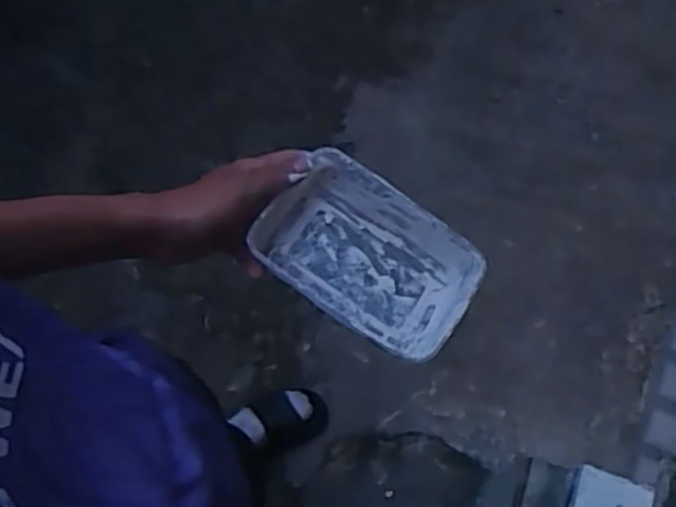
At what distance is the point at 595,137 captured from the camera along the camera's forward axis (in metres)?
1.700

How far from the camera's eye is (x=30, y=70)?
1814mm

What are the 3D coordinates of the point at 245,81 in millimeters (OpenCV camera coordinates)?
(-219, -410, 1840)

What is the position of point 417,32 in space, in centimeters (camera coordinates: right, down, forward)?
(19.4, -54.2, 187.7)

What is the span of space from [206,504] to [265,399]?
982mm

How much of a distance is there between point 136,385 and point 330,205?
0.710 feet

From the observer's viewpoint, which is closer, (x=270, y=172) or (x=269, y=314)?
(x=270, y=172)

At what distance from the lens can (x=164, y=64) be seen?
1.846 m

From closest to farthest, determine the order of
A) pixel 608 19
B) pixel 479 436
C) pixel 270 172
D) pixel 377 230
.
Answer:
1. pixel 270 172
2. pixel 377 230
3. pixel 479 436
4. pixel 608 19

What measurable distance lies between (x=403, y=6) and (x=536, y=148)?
0.540 m

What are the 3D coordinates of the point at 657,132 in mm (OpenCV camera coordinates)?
(707, -267, 1675)

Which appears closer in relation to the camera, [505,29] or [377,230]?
[377,230]

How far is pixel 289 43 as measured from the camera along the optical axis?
183.3cm

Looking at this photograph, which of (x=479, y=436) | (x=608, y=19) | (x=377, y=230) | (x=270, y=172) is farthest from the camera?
(x=608, y=19)

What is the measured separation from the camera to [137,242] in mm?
557

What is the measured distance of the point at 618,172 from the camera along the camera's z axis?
166.2 cm

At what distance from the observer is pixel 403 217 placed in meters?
0.628

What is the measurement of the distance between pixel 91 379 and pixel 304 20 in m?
1.488

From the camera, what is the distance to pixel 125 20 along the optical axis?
184.7 centimetres

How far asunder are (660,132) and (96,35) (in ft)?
4.322

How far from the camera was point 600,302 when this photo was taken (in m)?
1.585

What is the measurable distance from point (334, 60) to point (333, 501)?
3.240 ft

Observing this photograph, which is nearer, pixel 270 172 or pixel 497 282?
pixel 270 172
